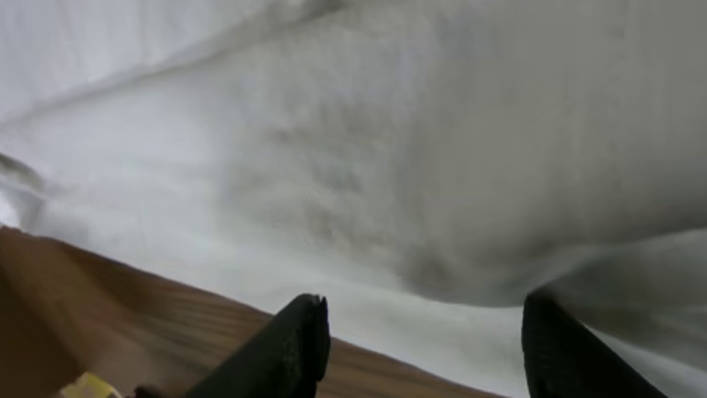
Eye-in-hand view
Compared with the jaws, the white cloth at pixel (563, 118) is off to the right.
